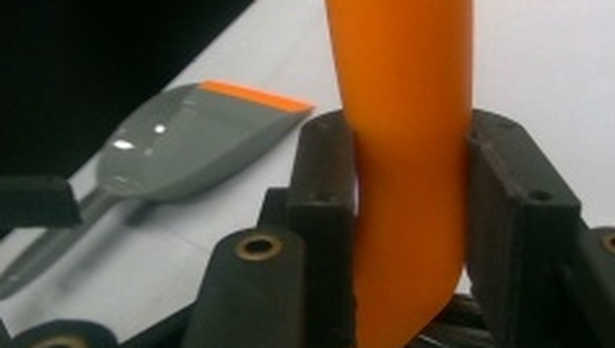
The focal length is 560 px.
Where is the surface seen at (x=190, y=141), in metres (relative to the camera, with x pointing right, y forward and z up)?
(-0.104, 0.518, 0.030)

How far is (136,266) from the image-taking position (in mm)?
431

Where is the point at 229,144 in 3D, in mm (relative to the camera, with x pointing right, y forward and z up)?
(-65, 482, 26)

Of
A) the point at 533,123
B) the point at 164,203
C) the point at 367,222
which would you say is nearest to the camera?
the point at 367,222

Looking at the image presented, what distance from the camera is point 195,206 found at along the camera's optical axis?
1.451 ft

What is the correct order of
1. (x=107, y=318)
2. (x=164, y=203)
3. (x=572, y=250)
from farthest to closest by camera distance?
(x=164, y=203) > (x=107, y=318) > (x=572, y=250)

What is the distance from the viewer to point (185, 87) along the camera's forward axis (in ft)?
1.917

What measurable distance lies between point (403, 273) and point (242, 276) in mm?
41

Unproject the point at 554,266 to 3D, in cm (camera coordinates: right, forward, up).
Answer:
(3.4, 7.5, -1.3)

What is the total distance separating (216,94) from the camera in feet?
1.798

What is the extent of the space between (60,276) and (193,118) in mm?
176

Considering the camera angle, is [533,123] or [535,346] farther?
[533,123]

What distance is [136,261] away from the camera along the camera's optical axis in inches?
17.11

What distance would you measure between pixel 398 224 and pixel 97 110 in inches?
38.89

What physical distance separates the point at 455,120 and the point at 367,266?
0.098ft

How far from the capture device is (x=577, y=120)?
30.0 centimetres

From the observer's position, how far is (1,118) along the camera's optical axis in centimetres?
91.7

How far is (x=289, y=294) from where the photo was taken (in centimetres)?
6.4

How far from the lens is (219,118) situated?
0.519 metres

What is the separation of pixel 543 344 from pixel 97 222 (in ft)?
1.540

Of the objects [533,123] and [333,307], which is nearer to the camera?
[333,307]

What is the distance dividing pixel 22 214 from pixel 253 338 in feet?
0.794

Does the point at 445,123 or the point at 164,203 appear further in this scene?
the point at 164,203
